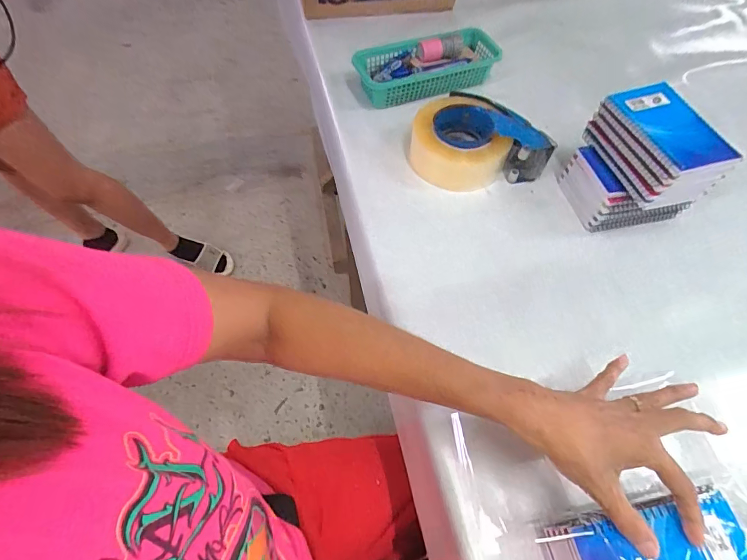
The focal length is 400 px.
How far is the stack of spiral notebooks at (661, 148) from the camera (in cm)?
49.1
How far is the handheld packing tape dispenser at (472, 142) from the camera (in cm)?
54.8
